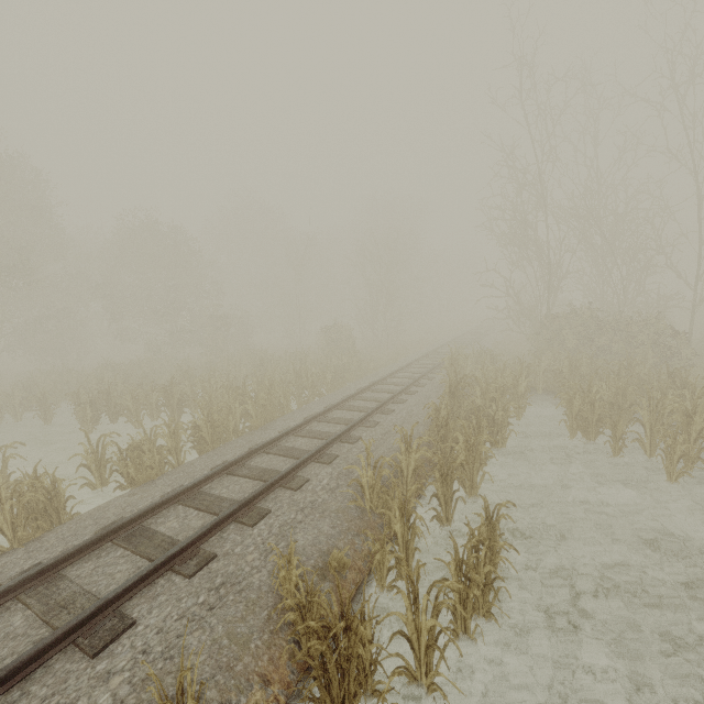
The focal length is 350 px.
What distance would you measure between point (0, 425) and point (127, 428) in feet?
22.3

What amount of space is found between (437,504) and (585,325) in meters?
14.6

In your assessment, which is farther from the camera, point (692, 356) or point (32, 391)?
point (32, 391)

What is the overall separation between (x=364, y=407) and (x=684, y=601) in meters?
8.43

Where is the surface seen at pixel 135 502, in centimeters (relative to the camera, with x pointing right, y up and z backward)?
(-453, -315, -738)

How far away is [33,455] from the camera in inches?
493

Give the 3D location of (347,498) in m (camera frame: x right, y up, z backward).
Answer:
(-0.10, -2.90, -6.94)

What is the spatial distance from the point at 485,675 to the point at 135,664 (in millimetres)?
4087

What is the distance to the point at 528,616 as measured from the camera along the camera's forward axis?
5.05 m

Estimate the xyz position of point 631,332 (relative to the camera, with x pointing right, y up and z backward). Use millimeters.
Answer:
(12495, 859, -15711)

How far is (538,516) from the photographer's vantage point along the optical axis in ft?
23.5

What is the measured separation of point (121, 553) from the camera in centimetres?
557

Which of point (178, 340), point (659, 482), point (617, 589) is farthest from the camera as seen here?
point (178, 340)

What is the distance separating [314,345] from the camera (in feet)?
110

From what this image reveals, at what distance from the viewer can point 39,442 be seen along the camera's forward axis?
13742mm

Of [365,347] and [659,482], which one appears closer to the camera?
[659,482]

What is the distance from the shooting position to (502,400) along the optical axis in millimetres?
10805

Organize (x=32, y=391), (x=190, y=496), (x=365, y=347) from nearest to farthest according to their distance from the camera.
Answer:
(x=190, y=496), (x=32, y=391), (x=365, y=347)

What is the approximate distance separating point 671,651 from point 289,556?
16.2 ft

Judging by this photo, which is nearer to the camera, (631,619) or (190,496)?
(631,619)

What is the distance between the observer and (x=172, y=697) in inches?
141

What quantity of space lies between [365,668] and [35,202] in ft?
98.1
